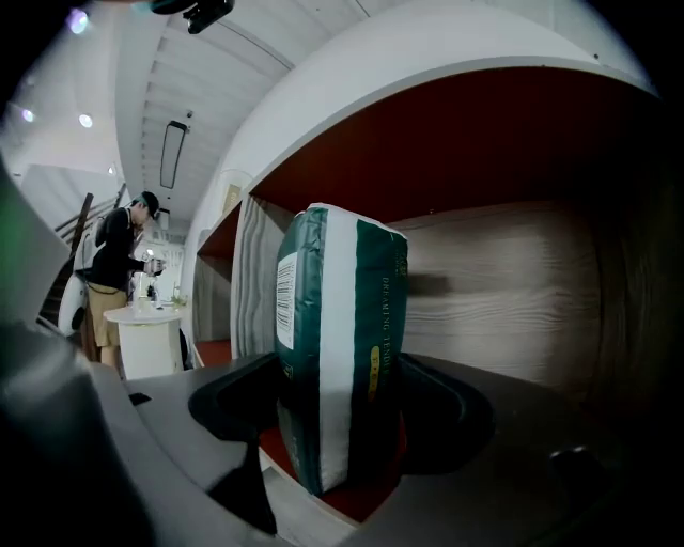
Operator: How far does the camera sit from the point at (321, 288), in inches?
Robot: Roughly 3.1 in from the viewpoint.
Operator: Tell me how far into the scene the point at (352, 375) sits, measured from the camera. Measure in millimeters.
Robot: 78 mm.
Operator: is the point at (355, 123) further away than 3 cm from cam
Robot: Yes
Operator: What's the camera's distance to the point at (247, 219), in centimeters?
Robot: It's about 11.8 cm away.
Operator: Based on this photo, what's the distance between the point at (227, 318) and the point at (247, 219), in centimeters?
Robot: It's about 34.5 cm.
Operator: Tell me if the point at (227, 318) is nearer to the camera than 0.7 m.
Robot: Yes
